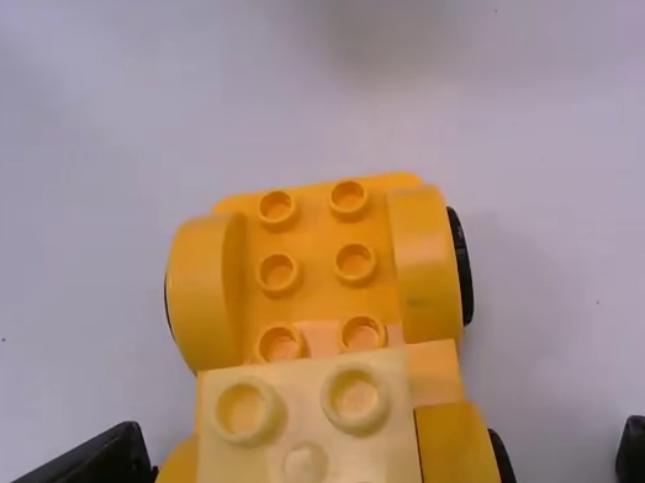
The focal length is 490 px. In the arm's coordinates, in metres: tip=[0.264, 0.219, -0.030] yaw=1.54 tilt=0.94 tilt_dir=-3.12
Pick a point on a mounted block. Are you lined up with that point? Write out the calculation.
Mounted block: pixel (304, 463)
Spot straight below the gripper: (383, 447)
Offset right in the picture ~ -0.008 m
Offset up in the picture ~ -0.006 m
Picture right, in the arm's axes = (cos(yaw), sin(yaw)) = (cos(1.54), sin(1.54)) = (0.031, 1.000)
Picture up, in the arm's axes = (-sin(yaw), cos(yaw)) = (-1.000, 0.031)
Move = offset right * picture right + offset up * picture up = -0.008 * (0.031, 1.000) + (-0.006) * (-1.000, 0.031) = (0.006, -0.008) m
Target = tip + move = (0.264, 0.219) + (0.006, -0.008) = (0.270, 0.211) m
Distance to move = sqrt(0.006**2 + (-0.008)**2) = 0.010 m
Lined up (within 0.02 m)? 0.010 < 0.02, so yes
